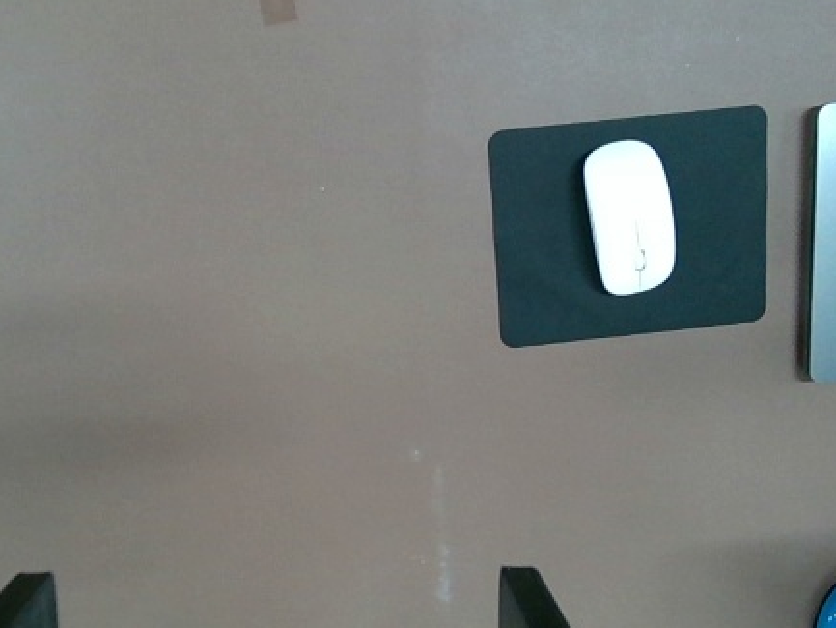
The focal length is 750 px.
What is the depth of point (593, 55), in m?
0.53
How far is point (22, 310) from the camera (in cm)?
55.6
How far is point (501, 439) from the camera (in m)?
0.59
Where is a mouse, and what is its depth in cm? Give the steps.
Position in the image: (624, 174)
Edges: (619, 142), (644, 291)
Size in pixels = sqrt((644 - 619)^2 + (291 - 142)^2) = 151 px
True size ≈ 11.0 cm
Distance from the camera = focal length * true size / size in pixels = 750 * 11.0 / 151 = 54.6 cm
